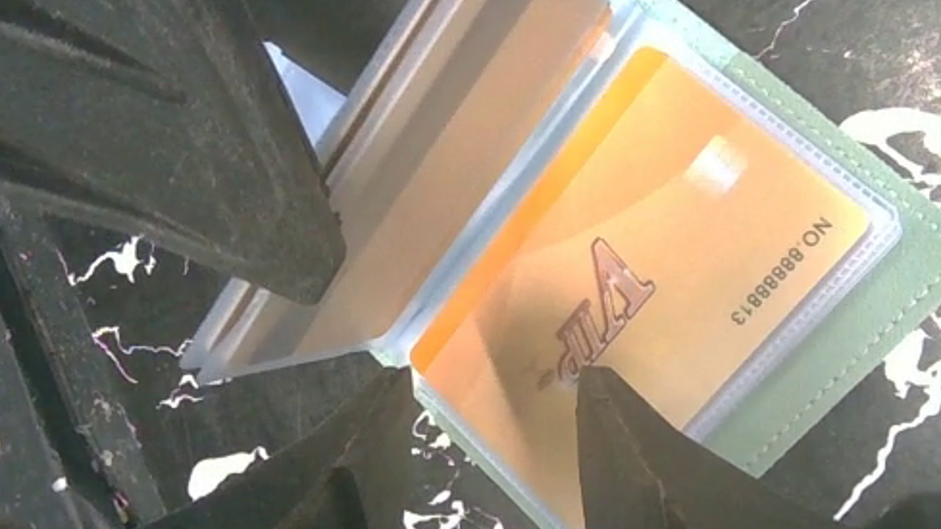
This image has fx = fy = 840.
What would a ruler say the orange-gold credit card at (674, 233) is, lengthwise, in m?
0.086 meters end to end.

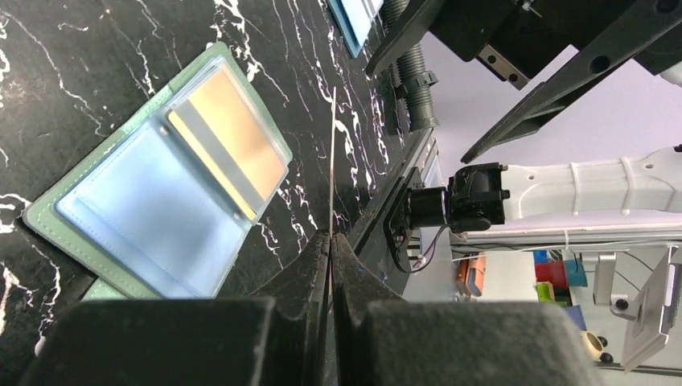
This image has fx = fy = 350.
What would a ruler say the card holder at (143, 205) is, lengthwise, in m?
0.097 meters end to end.

